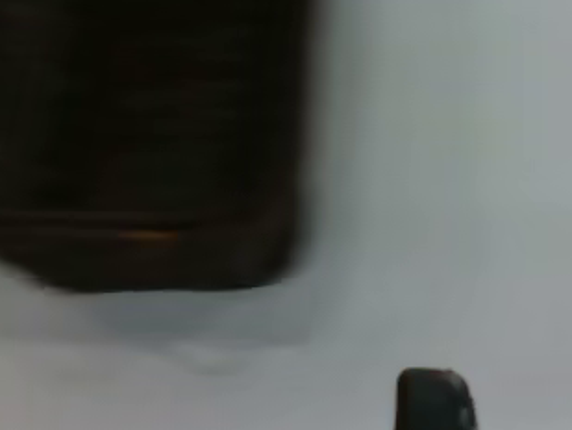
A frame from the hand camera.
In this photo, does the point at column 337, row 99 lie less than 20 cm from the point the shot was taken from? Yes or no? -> no
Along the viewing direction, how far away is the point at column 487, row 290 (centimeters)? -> around 53.4 cm
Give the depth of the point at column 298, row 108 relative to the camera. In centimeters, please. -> around 49.4 cm
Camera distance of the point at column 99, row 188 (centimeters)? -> around 59.5 cm
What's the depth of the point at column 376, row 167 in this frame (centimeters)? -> around 57.9 cm
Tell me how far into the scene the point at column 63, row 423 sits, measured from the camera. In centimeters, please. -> around 53.4 cm
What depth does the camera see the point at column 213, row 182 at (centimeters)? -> around 58.6 cm
